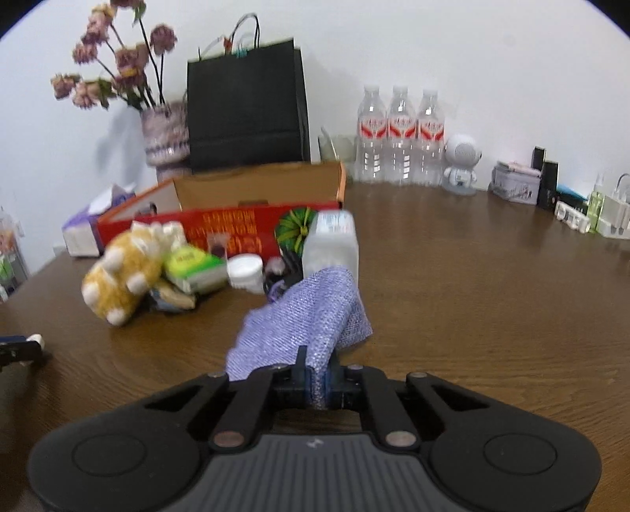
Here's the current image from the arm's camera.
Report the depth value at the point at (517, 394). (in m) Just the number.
0.158
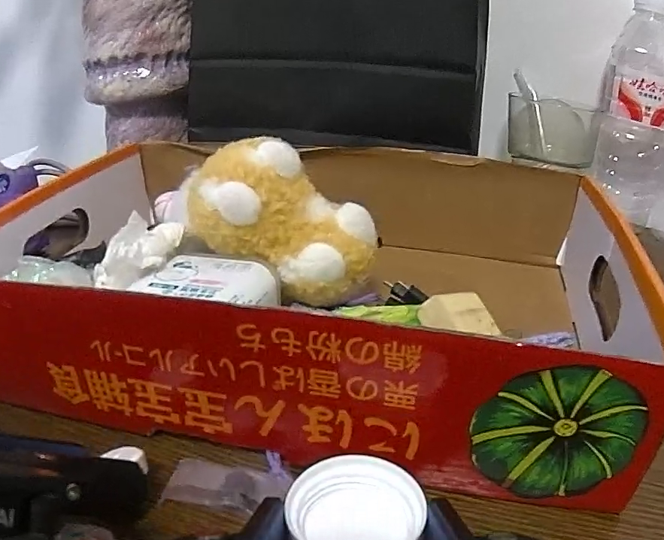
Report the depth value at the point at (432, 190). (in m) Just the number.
0.369
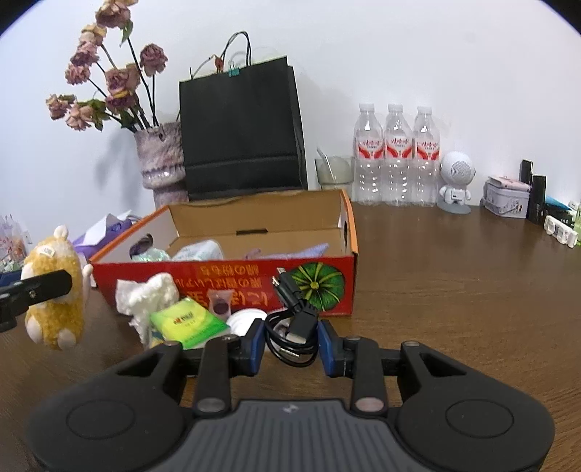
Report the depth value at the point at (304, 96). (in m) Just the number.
0.525
